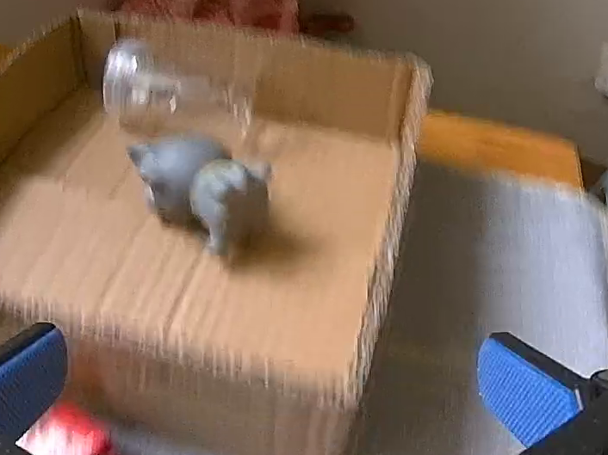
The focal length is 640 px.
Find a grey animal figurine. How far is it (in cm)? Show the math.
Location: (194, 182)
Edges: (129, 155), (266, 222)
Size in the image = √((266 - 129)² + (222 - 155)²) = 153 px
Actual size ≈ 8.2 cm
Distance = focal length × actual size / size in the image = 640 × 8.2 / 153 = 34.3 cm
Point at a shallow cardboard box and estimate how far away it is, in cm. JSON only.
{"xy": [17, 218], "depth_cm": 34.4}
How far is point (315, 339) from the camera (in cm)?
29.7
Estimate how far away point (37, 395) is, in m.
0.11
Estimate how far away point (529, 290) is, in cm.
34.7
